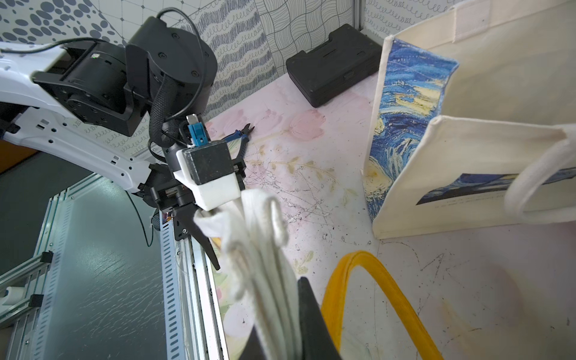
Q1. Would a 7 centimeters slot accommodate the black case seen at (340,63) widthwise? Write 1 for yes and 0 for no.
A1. 0

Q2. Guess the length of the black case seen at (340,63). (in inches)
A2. Approx. 9.3 inches

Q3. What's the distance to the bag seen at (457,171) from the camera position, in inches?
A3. Approx. 8.4 inches

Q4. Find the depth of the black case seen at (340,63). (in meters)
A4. Approx. 0.560 meters

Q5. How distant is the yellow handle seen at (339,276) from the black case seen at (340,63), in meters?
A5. Approx. 0.580 meters

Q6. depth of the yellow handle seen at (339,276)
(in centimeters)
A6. Approx. 11.0 centimeters

